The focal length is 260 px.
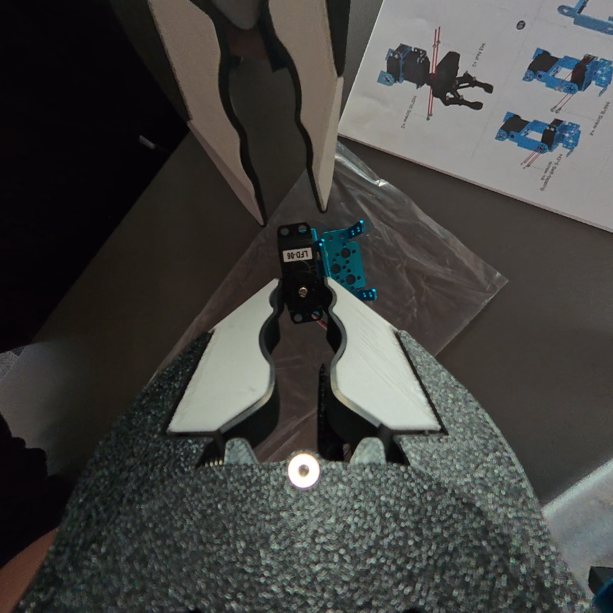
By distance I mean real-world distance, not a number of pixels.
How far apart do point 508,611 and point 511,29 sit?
0.291m

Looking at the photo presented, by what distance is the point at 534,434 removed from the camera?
0.212 meters

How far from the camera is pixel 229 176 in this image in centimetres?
14.6

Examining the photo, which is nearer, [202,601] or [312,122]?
[202,601]

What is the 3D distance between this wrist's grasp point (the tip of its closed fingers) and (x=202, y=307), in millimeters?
118

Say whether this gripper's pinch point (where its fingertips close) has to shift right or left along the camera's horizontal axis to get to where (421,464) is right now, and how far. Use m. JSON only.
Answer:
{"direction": "right", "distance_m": 0.026}

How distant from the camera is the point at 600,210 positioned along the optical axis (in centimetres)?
18.4

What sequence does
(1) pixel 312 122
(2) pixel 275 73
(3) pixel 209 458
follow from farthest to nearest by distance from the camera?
1. (2) pixel 275 73
2. (1) pixel 312 122
3. (3) pixel 209 458

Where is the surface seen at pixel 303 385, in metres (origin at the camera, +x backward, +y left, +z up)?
(-0.227, 0.003, -0.070)

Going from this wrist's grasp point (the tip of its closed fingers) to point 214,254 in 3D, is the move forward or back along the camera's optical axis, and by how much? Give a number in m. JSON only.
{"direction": "forward", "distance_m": 0.067}

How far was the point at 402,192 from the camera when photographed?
197 mm

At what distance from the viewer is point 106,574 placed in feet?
0.129

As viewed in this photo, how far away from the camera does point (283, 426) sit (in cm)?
23.4

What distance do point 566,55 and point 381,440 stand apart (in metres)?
0.278

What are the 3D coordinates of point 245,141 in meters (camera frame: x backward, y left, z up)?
(-0.141, 0.033, 0.090)

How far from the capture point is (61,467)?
0.264m

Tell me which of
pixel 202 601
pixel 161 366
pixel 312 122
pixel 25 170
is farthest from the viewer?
pixel 161 366

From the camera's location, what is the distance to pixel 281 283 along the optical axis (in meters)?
0.127

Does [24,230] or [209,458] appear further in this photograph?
[24,230]

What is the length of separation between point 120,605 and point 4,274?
0.252 meters

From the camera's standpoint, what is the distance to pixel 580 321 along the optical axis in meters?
0.197

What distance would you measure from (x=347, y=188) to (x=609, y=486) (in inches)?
12.48

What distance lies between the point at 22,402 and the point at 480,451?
0.388m

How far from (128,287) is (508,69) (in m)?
0.339

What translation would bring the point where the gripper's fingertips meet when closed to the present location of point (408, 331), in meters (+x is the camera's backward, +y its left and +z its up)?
(-0.059, -0.085, -0.035)

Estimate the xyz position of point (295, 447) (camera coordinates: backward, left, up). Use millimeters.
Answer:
(-235, 10, -129)
